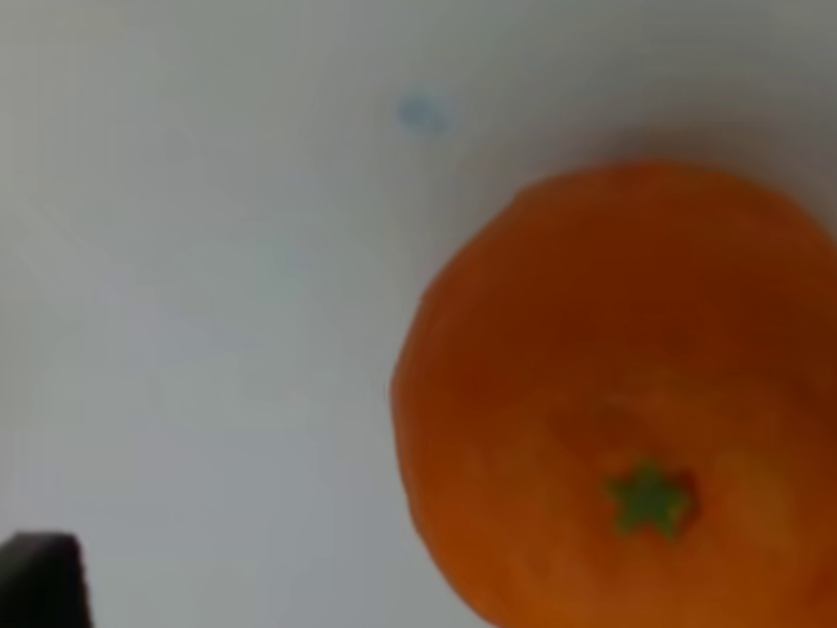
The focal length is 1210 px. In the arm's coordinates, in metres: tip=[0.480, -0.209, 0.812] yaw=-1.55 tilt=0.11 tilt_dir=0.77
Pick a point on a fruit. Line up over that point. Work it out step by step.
Fruit: pixel (671, 418)
Where the gripper would land: (563, 481)
Error right in the picture ≈ 0.012 m
Error up in the picture ≈ 0.008 m
Picture right, in the arm's axes = (cos(yaw), sin(yaw)) = (cos(-1.55), sin(-1.55)) = (0.021, -1.000)
Picture up, in the arm's axes = (-sin(yaw), cos(yaw)) = (1.000, 0.021)
Move = error right · picture right + error up · picture up = 0.012 · (0.021, -1.000) + 0.008 · (1.000, 0.021) = (0.008, -0.012) m
Goal = tip + move = (0.480, -0.209) + (0.008, -0.012) = (0.488, -0.221) m
Length of the move = √(0.008² + (-0.012)²) = 0.014 m
Lined up before moving (within 0.02 m)? 0.014 < 0.02, so yes
